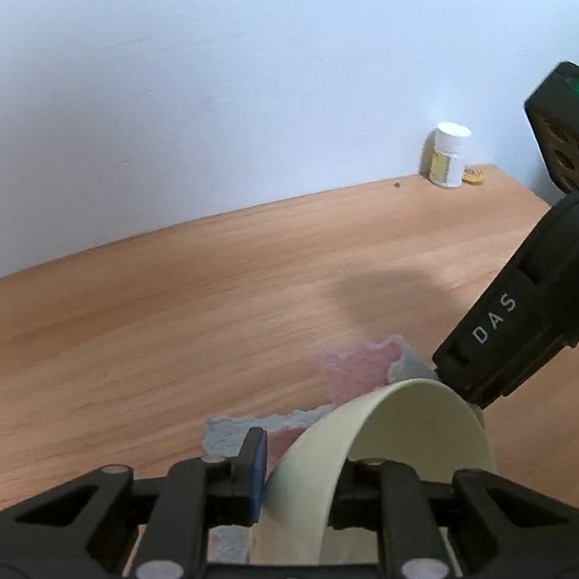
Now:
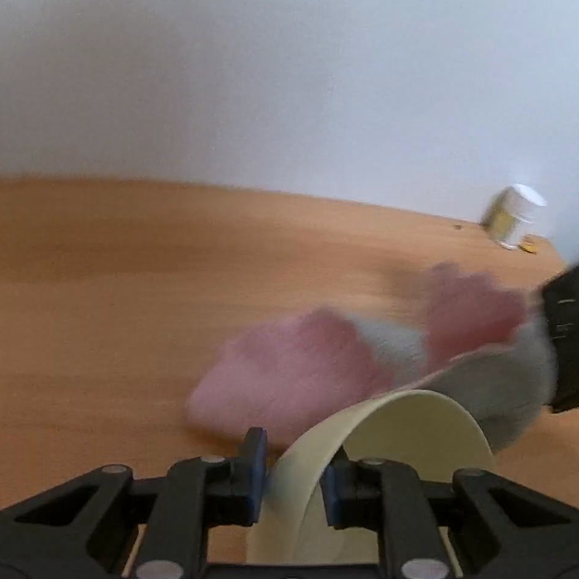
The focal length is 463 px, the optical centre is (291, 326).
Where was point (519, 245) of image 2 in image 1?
[463, 179]
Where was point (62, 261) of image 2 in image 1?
[46, 343]
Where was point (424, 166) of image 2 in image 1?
[343, 142]
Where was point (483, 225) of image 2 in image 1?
[423, 174]
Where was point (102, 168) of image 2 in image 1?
[56, 249]
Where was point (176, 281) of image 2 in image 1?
[148, 325]
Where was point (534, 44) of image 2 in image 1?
out of view
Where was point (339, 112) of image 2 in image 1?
[244, 123]
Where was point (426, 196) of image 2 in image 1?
[357, 167]
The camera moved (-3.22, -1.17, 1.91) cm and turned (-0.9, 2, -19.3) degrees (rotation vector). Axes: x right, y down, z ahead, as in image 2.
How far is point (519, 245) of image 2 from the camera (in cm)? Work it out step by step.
In image 1: (463, 179)
Lens distortion: too large to triangulate
Estimated depth ~ 47.9 cm
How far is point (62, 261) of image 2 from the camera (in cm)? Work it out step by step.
In image 1: (46, 343)
Lens distortion: too large to triangulate
Estimated depth ~ 30.1 cm
